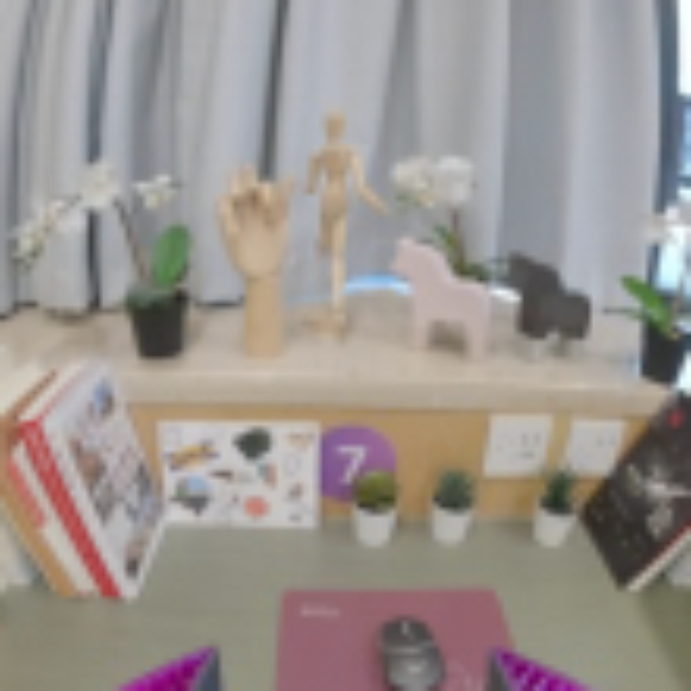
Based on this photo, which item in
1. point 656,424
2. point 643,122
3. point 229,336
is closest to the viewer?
point 656,424

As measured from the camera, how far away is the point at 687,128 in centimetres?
107.8

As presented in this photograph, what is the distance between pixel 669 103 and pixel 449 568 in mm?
1133

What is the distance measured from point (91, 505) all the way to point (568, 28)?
1.115 meters

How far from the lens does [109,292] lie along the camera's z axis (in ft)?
3.034

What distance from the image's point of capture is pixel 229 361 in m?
0.725

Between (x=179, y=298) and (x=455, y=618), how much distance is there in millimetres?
540

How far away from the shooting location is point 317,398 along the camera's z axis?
2.260 ft

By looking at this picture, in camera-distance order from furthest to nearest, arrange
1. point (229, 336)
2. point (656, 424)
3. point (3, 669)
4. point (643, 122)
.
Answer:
point (643, 122), point (229, 336), point (656, 424), point (3, 669)

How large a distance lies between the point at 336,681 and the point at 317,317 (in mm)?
536

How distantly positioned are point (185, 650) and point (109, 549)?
142 millimetres

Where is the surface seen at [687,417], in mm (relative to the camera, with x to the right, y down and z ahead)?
(467, 79, 642)

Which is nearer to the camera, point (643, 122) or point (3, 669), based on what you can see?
point (3, 669)

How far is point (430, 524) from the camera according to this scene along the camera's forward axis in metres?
0.742

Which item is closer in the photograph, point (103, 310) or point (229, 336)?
point (229, 336)

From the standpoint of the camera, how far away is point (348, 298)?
3.387ft

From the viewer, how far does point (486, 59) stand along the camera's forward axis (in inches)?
34.48

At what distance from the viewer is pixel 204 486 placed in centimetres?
71.0

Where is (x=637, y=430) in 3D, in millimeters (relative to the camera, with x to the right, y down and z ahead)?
(427, 108, 718)

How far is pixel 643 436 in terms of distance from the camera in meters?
0.704

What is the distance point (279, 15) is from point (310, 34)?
86mm

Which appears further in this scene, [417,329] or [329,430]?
[417,329]

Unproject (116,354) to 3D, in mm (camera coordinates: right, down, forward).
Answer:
(-327, 4, 742)
